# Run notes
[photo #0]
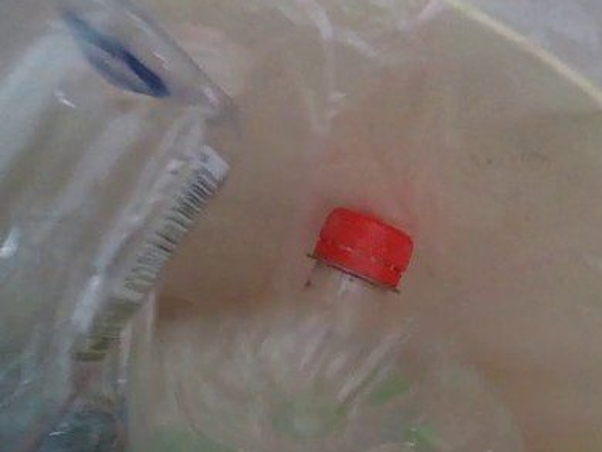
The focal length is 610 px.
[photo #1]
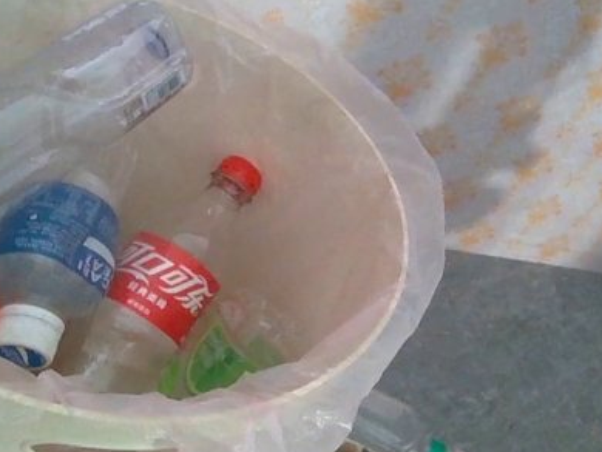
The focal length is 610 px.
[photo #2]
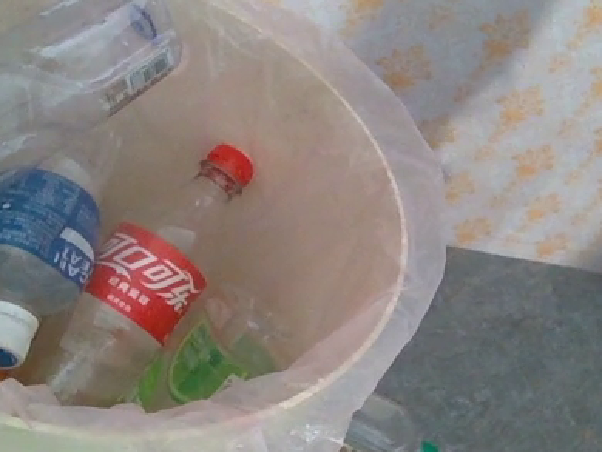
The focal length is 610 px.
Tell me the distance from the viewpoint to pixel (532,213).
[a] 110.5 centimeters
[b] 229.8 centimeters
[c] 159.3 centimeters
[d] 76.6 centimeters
[d]
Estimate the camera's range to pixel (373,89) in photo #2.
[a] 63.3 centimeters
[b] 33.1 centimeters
[b]
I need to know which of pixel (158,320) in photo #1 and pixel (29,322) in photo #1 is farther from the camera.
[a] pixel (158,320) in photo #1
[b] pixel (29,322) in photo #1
[a]
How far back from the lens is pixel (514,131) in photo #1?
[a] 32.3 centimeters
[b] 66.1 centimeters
[b]
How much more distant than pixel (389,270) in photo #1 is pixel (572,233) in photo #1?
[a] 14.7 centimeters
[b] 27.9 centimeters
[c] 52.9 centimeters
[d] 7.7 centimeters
[c]
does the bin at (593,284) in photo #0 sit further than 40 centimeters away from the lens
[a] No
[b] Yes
[a]
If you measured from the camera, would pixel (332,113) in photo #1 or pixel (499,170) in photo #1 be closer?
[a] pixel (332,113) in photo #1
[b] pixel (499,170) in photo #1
[a]
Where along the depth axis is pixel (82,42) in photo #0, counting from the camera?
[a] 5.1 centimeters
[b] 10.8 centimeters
[b]
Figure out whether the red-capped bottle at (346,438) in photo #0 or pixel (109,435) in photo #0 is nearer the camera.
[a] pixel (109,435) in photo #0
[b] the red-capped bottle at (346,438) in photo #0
[a]
